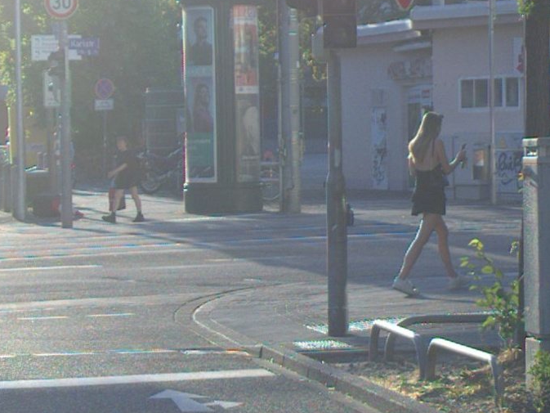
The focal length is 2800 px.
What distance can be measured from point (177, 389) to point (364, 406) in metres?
1.63

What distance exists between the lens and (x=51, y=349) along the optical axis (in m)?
21.5

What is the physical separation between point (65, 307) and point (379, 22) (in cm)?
4295

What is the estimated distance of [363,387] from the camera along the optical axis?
17.9 meters

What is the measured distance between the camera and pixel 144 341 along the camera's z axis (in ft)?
73.9

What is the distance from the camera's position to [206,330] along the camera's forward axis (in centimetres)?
2371

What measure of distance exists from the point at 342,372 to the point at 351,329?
411 centimetres

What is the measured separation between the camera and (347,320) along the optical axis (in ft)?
78.9

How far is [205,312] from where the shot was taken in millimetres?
25770

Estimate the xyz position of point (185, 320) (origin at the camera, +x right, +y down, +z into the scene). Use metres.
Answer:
(-0.78, 1.00, 24.71)

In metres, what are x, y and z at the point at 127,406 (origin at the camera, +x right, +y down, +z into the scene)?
(-0.89, 1.19, 16.77)

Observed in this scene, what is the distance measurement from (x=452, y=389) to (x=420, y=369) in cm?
177

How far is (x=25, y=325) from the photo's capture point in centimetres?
2451

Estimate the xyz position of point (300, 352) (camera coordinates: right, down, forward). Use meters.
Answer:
(0.18, 1.06, 20.41)

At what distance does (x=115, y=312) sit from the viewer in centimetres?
2572

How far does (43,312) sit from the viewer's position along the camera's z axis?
25671mm
